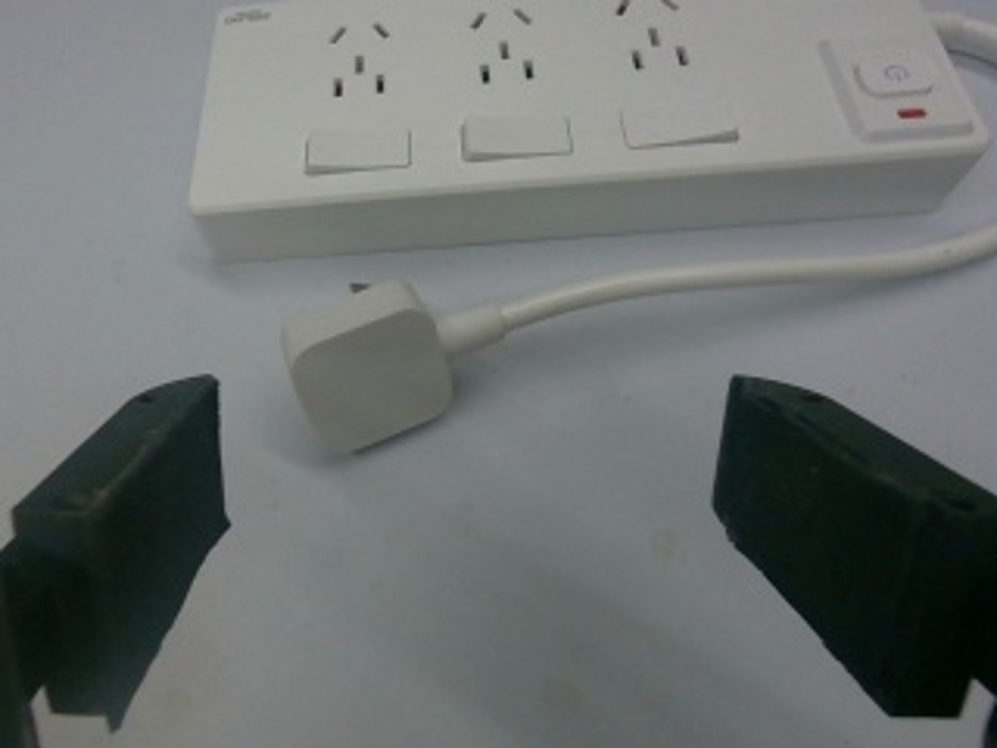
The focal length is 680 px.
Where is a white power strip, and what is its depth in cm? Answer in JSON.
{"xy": [574, 107], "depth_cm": 18.8}
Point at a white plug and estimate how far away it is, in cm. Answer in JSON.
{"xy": [369, 363], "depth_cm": 15.6}
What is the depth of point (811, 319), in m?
0.180
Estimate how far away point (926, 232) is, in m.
0.188
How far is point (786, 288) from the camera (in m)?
0.185
